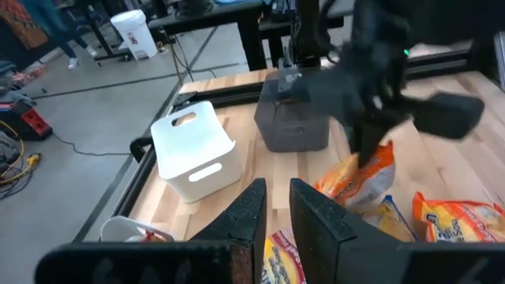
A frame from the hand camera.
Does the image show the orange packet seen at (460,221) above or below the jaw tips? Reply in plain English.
The orange packet seen at (460,221) appears below the jaw tips in the image.

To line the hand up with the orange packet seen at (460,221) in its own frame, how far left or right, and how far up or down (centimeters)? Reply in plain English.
The sideways and vertical offset from the gripper's axis to the orange packet seen at (460,221) is 23.3 centimetres to the right and 13.2 centimetres down.

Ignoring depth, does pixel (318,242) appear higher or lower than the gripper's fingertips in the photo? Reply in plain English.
Pixel (318,242) is lower in the photo.

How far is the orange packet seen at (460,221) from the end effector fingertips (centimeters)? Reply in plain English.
From the fingertips, the distance to the orange packet seen at (460,221) comes to 30.9 centimetres.

